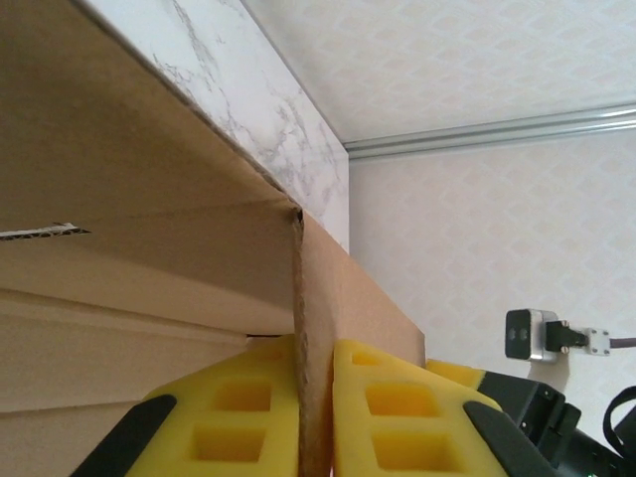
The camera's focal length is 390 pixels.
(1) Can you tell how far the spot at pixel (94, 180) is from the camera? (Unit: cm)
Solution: The camera is 7.7 centimeters from the spot at pixel (94, 180).
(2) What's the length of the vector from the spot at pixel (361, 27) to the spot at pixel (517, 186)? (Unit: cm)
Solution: ~42.3 centimeters
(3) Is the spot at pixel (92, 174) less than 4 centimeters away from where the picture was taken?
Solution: Nope.
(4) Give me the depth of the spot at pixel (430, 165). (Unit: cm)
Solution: I'd estimate 76.2 centimeters.
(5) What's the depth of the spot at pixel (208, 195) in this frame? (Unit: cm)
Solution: Its depth is about 7.6 centimeters.
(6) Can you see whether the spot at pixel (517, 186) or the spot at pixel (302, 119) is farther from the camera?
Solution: That's the spot at pixel (517, 186).
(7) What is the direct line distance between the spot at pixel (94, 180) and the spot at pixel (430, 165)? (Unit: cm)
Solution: They're about 74.7 centimeters apart.
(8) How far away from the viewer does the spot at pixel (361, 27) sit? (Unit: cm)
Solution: Looks like 46.2 centimeters.
